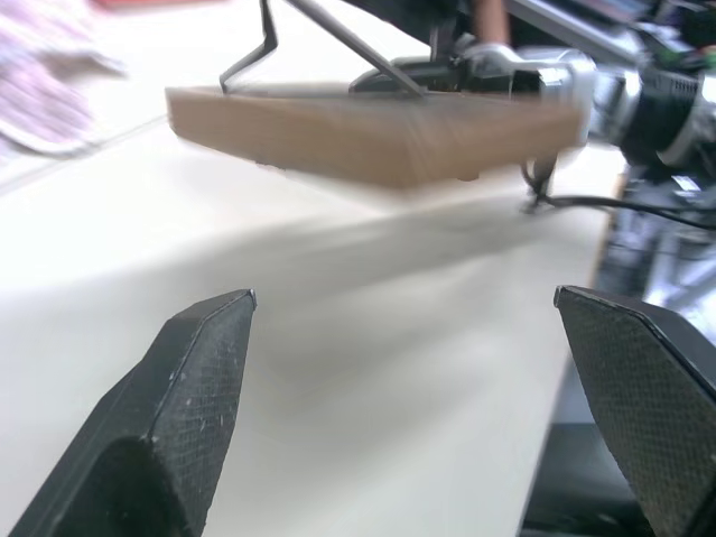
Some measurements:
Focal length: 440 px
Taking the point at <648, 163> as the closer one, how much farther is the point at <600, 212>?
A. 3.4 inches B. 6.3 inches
A
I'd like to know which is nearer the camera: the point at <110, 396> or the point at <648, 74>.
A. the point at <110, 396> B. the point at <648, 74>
A
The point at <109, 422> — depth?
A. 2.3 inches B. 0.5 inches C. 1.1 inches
A
